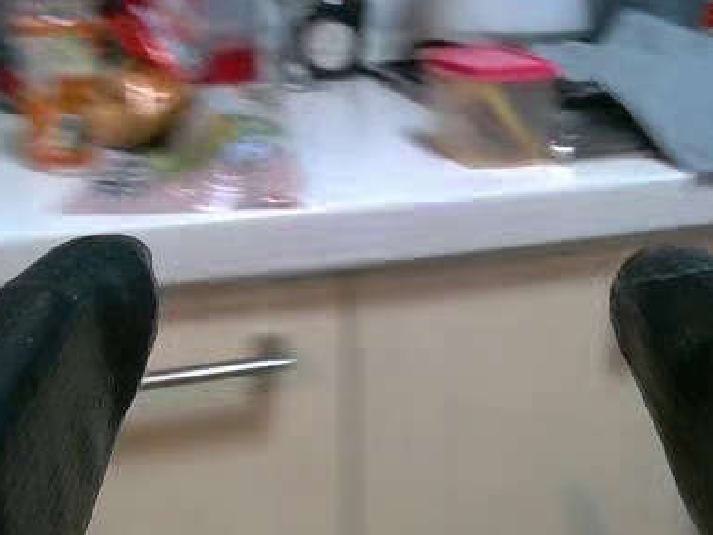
Is pixel (131,44) nearer the camera than pixel (372,501), or is it the reverse? -> pixel (131,44)
Pixel (545,134) further away than pixel (270,213)? (yes/no) -> yes
Under 0.92 meters from the camera, the pink-lidded container at (488,101)? (yes/no) -> yes
I need to know if pixel (297,526) is closer than 0.3 meters to the camera. (yes/no) -> no
Pixel (609,233): more than 1 meter from the lens or not? (yes/no) -> no
What distance is pixel (77,66) from the camera at, in meters? Just the number. -> 0.476
